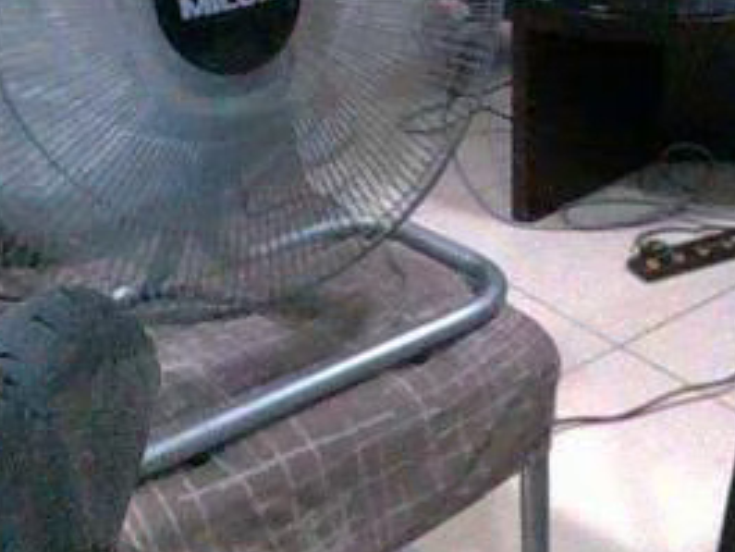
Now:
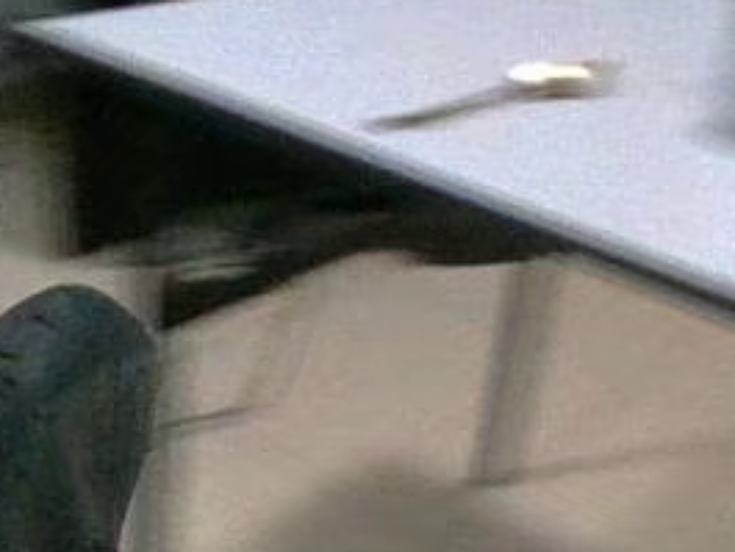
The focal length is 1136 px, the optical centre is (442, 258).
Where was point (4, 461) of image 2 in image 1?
on the gripper
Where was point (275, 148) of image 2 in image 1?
out of view
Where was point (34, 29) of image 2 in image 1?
out of view
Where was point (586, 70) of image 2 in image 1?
out of view
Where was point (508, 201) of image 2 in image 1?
out of view
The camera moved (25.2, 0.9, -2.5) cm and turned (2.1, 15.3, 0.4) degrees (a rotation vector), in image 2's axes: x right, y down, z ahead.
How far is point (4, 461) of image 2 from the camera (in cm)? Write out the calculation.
Same point in image 1: it moves with the camera, so can't triangulate
Depth ≈ 7.2 cm
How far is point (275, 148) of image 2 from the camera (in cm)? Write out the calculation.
Same point in image 1: out of view, so can't triangulate
Depth ≈ 62.9 cm
